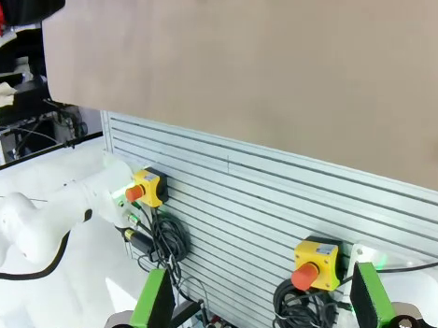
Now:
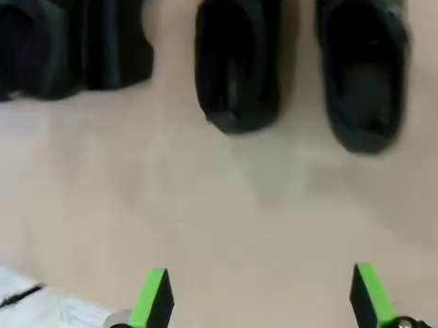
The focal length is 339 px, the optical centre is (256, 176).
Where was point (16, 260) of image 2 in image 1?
[65, 92]
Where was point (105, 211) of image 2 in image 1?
[115, 32]
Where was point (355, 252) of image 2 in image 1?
[259, 35]
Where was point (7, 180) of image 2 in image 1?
[62, 30]
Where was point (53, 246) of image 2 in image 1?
[86, 71]
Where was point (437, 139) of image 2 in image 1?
out of view
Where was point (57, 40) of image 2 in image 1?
out of view
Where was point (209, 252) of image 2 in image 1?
[170, 49]
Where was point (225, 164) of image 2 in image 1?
out of view
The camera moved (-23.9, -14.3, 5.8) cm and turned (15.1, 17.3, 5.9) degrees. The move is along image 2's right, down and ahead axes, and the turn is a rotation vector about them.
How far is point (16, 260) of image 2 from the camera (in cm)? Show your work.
Match in image 1: (65, 92)
Lens distortion: too large to triangulate
Estimated depth: about 56.0 cm
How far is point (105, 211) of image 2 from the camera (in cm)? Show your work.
Match in image 1: (115, 32)
Lens distortion: too large to triangulate
Estimated depth: about 45.1 cm
